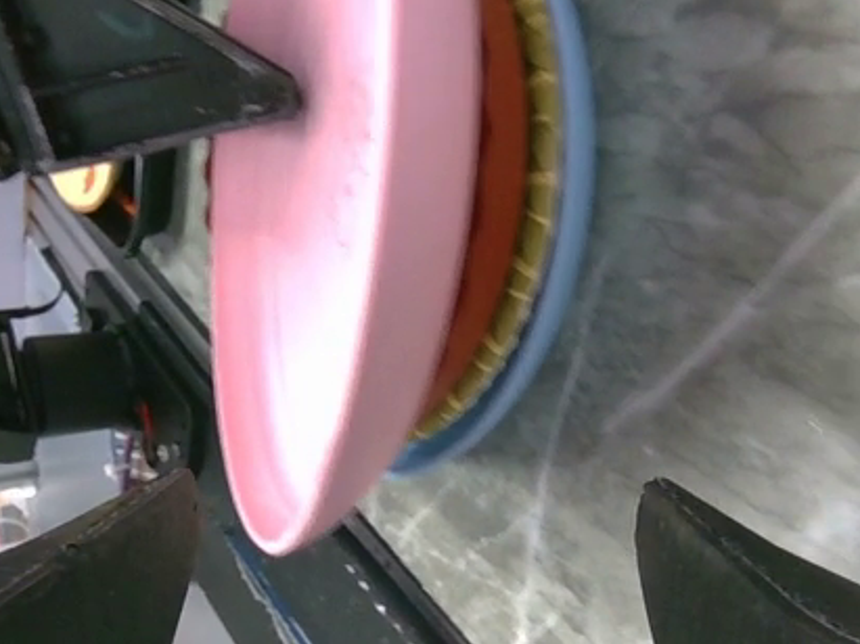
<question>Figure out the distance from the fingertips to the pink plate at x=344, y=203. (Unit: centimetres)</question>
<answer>Looks like 13.5 cm.</answer>
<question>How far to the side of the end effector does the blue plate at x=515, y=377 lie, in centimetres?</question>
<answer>Estimate: 2.5 cm to the right.</answer>
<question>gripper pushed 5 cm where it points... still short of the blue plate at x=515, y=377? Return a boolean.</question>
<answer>True</answer>
